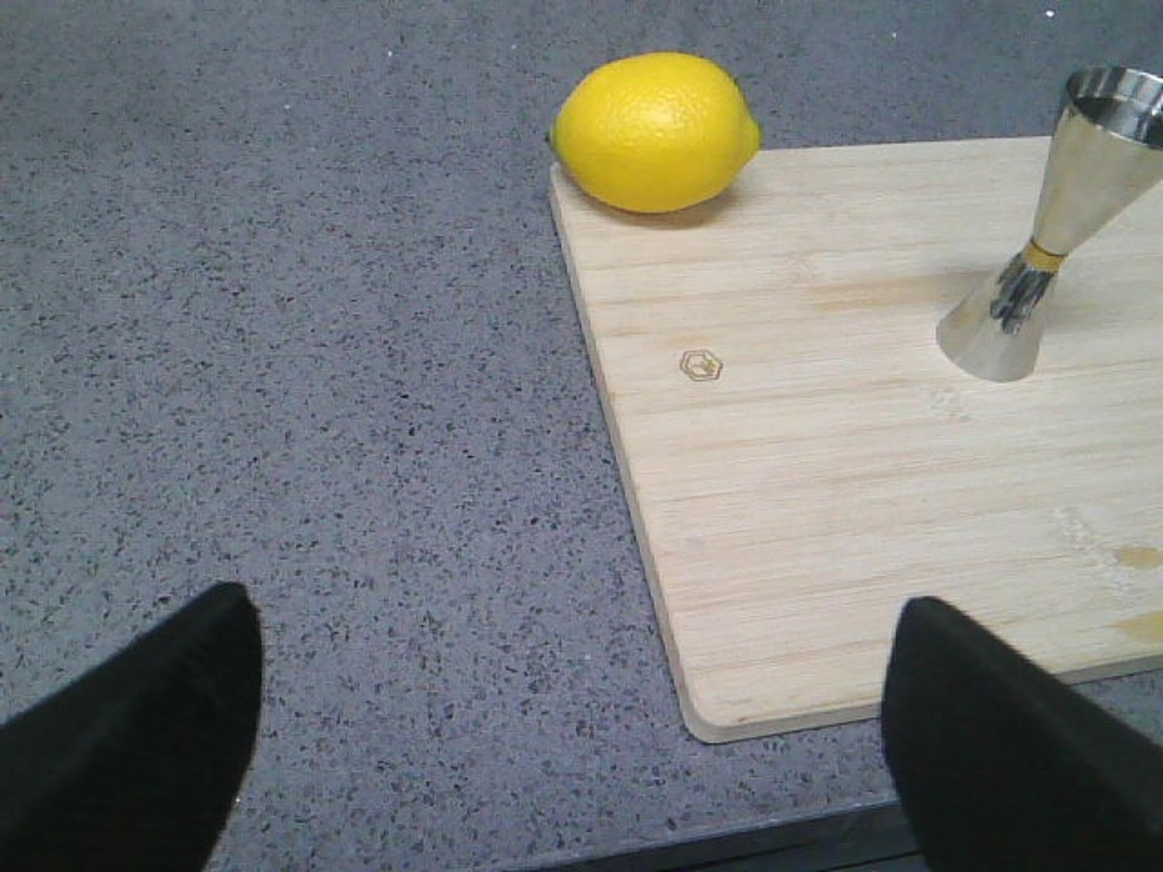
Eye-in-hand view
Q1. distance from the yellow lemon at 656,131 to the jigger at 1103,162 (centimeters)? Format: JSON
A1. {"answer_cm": 16.1}

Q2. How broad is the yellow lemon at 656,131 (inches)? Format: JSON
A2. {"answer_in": 3.1}

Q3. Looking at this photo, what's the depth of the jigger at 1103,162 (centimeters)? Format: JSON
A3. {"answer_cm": 29.0}

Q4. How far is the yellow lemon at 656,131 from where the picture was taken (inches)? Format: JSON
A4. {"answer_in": 14.5}

